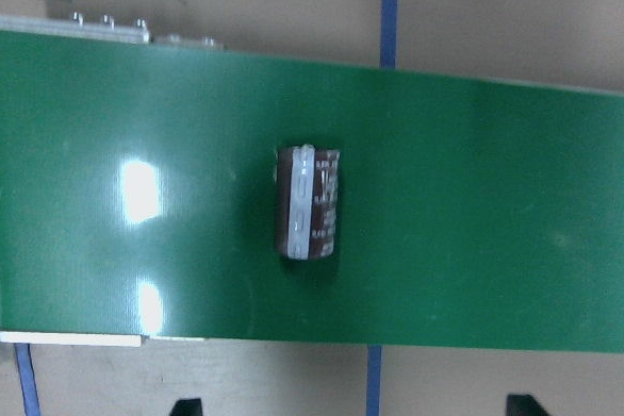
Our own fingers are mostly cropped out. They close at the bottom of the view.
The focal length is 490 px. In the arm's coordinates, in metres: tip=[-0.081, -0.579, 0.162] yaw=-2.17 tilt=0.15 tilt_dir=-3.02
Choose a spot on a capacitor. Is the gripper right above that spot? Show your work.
Capacitor: pixel (305, 169)
Where the gripper would land: (314, 292)
Gap right in the image ≈ -0.005 m
Gap up in the image ≈ 0.068 m
Image right, in the arm's axes = (cos(yaw), sin(yaw)) = (cos(-2.17), sin(-2.17)) = (-0.564, -0.826)
Image up, in the arm's axes = (-sin(yaw), cos(yaw)) = (0.826, -0.564)
Move = gap right × image right + gap up × image up = -0.005 × (-0.564, -0.826) + 0.068 × (0.826, -0.564) = (0.059, -0.034) m
New position = tip + move = (-0.081, -0.579) + (0.059, -0.034) = (-0.022, -0.613) m
Length of the move = √(0.059² + (-0.034)²) = 0.068 m
Lined up (within 0.02 m)? 0.068 ≥ 0.02, so no
